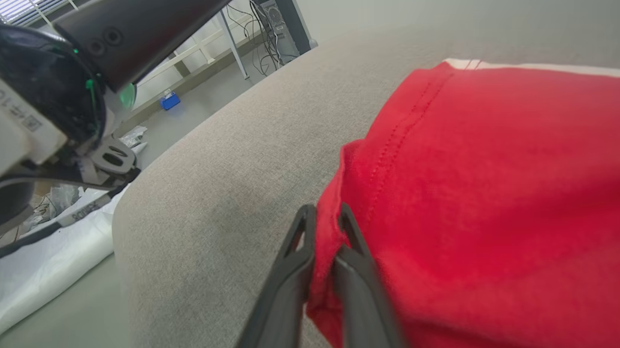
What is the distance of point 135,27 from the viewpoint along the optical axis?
0.10 m

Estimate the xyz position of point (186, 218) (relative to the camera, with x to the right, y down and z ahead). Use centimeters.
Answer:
(-11.7, 4.2, 28.1)

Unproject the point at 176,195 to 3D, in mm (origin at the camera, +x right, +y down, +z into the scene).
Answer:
(-147, 24, 330)

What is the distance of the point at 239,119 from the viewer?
42.0cm

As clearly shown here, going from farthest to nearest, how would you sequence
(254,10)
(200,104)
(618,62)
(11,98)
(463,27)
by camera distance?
(200,104)
(254,10)
(463,27)
(618,62)
(11,98)

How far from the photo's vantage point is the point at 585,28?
229mm

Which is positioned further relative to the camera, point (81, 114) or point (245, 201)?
point (245, 201)

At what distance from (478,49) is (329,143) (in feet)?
0.55

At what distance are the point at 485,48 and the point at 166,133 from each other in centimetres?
167.3

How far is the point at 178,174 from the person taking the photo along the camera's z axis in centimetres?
37.2

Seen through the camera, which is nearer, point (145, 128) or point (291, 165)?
point (291, 165)

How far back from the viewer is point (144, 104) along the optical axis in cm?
192.0

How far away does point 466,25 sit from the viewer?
0.34 metres

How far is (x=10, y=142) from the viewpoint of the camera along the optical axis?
0.08m

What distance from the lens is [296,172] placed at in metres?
0.24

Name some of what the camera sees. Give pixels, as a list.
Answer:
- red stitched hem (383,156)

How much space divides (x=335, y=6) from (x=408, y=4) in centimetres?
26.6

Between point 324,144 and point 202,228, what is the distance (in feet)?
0.42
